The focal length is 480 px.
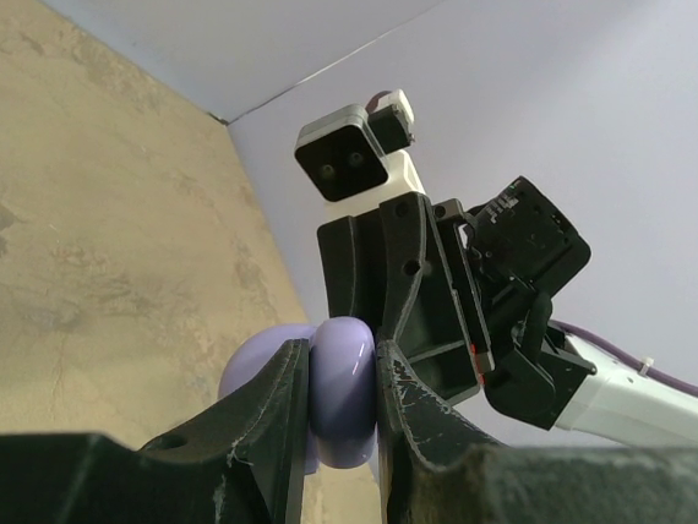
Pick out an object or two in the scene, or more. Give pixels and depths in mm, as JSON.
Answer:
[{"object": "pale lavender charging case", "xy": [342, 396], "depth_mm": 132}]

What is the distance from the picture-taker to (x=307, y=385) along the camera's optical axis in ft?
0.425

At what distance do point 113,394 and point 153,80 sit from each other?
1.564 ft

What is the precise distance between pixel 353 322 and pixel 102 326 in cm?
29.6

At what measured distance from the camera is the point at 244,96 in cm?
84.4

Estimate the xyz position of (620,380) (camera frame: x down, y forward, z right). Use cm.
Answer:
(8.4, 32.8, 19.4)

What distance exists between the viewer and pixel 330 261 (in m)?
0.242

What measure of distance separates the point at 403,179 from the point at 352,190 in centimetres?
2.9

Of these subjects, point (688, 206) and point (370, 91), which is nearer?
point (688, 206)

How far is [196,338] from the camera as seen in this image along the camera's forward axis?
1.567 feet

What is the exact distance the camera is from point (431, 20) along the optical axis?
0.818m

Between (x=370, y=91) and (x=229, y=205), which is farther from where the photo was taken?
(x=370, y=91)

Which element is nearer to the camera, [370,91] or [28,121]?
[28,121]

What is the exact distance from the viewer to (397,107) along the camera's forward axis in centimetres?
25.4

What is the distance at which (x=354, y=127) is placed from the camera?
0.244 metres

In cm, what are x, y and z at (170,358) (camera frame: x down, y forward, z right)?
(8.6, 42.9, -15.9)

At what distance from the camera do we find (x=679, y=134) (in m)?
0.706

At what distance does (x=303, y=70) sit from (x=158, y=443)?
2.808ft
